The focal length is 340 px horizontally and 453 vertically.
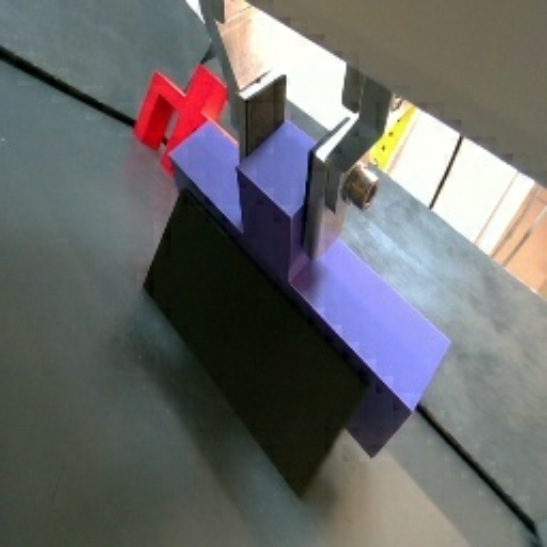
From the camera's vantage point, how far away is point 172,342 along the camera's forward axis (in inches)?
6.66

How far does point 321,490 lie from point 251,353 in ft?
0.196

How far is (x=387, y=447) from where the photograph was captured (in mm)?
236

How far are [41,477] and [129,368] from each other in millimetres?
50

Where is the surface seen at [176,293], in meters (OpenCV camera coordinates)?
(-0.049, 0.007, 0.180)

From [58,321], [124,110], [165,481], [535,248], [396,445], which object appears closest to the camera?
[165,481]

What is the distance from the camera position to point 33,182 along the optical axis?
19.7 centimetres

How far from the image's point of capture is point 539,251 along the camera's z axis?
2876mm

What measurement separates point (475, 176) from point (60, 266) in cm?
53.8

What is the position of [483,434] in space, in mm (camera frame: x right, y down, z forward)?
(211, 116, 322)

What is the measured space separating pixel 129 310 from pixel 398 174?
0.484 metres

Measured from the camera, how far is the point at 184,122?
15.27 inches

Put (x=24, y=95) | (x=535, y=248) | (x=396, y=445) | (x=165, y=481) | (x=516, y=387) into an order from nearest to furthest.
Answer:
(x=165, y=481) < (x=396, y=445) < (x=24, y=95) < (x=516, y=387) < (x=535, y=248)

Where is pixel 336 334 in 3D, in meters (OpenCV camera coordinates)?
(0.029, 0.019, 0.142)

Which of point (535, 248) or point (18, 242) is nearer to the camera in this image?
point (18, 242)

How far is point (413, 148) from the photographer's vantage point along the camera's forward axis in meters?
0.529

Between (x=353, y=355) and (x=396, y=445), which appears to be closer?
(x=353, y=355)

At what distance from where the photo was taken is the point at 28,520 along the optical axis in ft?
0.270

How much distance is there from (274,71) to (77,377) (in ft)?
0.377

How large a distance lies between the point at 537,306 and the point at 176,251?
0.412 m

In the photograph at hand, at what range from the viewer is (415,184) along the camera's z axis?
0.528 metres

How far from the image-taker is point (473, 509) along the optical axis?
0.248 metres

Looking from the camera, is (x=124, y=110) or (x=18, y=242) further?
(x=124, y=110)
